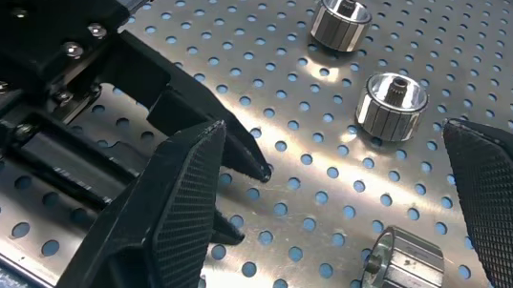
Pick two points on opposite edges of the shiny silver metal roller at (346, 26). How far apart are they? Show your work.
Physical size ~ 3.5 cm
Opposite edges: (316, 11), (364, 35)
Size in the image = sqrt((364 - 316)**2 + (35 - 11)**2) = 54 px
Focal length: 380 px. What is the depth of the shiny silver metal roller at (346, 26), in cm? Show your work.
Distance = focal length * physical size / size in the image = 380 * 3.5 / 54 = 24.6 cm
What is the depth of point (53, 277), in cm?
14.6
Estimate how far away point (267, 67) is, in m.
0.245
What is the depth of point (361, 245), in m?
0.182
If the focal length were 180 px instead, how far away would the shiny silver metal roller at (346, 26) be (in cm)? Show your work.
Distance = focal length * physical size / size in the image = 180 * 3.5 / 54 = 11.7 cm
